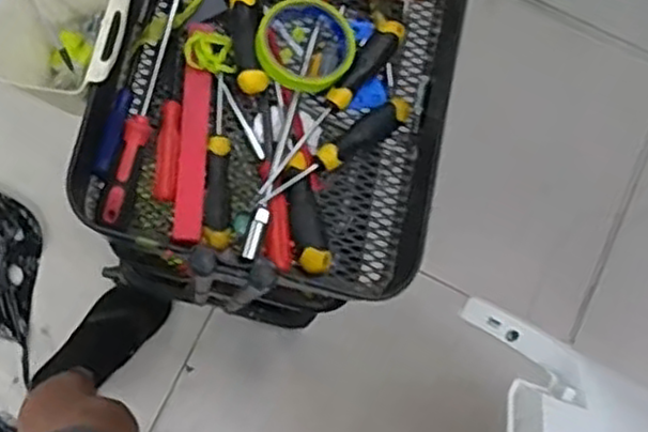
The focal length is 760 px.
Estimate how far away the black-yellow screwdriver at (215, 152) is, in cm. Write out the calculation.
Edge pixels: (218, 75), (216, 251)
Physical span parallel to the image plane ≈ 16.4 cm
Span in the image = √((218 - 216)² + (251 - 75)²) = 176 px
Distance = focal length · physical span / span in the image = 760 · 16.4 / 176 = 70.8 cm
